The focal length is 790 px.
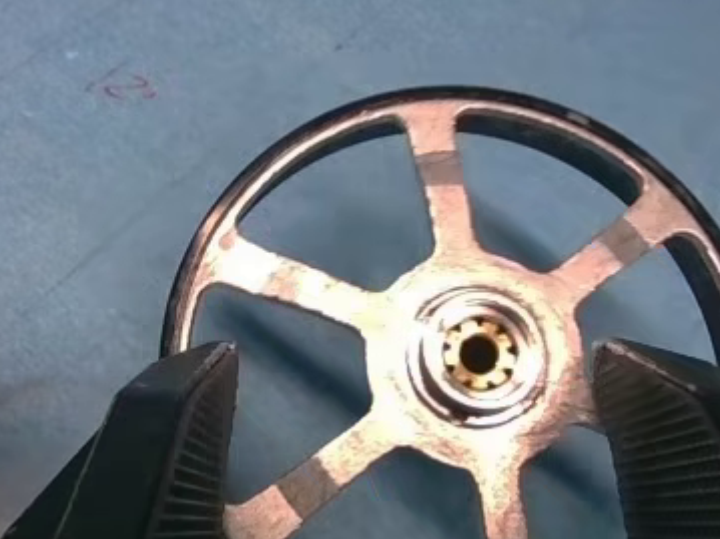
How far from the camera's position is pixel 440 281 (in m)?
0.108

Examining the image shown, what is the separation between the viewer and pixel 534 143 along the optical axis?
12.1 centimetres

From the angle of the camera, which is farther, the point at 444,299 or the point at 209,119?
the point at 209,119

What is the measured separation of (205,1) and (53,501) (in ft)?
0.461

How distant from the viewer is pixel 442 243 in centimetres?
10.9

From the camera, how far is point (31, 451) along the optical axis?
0.386ft

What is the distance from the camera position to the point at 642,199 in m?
0.113

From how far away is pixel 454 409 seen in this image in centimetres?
10.4

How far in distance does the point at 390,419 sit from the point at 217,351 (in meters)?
0.025

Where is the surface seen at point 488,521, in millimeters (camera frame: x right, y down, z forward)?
(17, 33, 103)

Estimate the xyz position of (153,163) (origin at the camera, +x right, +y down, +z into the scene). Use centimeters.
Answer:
(-4.1, -2.1, 15.3)

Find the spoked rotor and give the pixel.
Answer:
(466, 381)

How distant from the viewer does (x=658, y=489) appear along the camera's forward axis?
8.6 cm

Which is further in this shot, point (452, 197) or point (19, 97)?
point (19, 97)

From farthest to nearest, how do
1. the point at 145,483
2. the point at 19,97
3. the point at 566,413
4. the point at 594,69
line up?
the point at 594,69
the point at 19,97
the point at 566,413
the point at 145,483

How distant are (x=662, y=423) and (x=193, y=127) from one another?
0.111m

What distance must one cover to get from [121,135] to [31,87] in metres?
0.021

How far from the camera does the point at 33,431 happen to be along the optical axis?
119 mm
